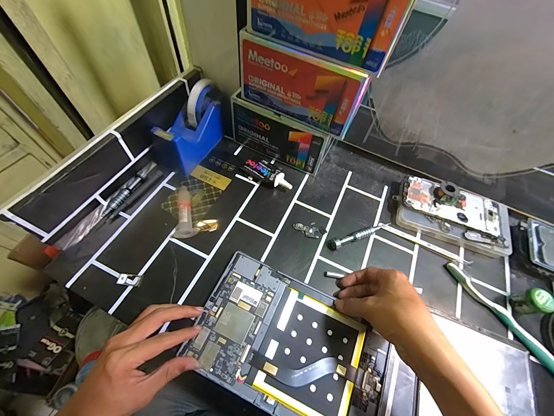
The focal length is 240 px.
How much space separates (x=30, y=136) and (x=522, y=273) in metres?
1.177

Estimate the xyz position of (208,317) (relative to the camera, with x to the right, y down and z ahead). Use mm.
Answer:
(-87, 139, 306)

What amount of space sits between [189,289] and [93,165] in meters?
0.213

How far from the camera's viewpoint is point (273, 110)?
0.377m

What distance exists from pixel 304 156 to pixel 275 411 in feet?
1.149

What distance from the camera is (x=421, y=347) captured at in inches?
8.20

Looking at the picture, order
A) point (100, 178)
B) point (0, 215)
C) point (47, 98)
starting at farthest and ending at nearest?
point (47, 98) → point (100, 178) → point (0, 215)

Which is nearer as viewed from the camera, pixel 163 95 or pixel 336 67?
pixel 336 67

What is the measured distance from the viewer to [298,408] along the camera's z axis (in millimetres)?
269

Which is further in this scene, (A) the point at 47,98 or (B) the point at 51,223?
(A) the point at 47,98

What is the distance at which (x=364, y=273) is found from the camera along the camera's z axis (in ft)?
1.055

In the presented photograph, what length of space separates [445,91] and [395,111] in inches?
2.73

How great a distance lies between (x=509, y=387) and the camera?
0.296m

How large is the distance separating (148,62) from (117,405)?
90.8 centimetres

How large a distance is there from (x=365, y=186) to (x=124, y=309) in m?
0.421

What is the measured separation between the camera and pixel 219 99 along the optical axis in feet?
1.413

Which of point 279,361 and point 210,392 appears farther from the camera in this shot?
point 210,392

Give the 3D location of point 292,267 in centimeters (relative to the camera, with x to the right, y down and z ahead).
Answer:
(2.3, 8.7, 35.2)

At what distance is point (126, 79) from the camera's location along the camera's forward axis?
0.755 metres

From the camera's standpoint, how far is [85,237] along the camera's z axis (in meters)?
0.342

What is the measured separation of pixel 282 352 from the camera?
29.3 cm

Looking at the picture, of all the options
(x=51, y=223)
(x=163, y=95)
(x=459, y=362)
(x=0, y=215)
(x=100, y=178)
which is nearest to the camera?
(x=459, y=362)

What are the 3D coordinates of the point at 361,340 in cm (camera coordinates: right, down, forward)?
(10.9, 17.0, 30.8)
